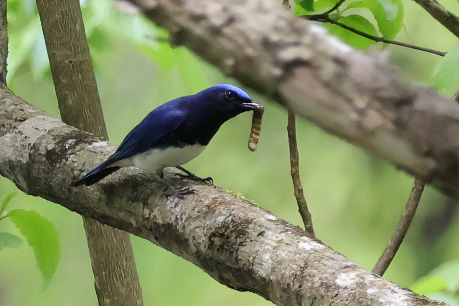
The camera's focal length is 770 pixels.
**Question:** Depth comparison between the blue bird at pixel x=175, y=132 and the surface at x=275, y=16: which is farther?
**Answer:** The blue bird at pixel x=175, y=132

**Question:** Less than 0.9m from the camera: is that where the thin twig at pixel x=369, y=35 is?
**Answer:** Yes

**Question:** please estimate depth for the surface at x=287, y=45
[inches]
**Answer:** 11.0in

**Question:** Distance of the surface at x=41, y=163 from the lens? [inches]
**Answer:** 23.3in

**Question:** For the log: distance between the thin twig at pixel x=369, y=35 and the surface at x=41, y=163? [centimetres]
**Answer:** 26.6cm

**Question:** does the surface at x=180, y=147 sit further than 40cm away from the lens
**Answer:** Yes

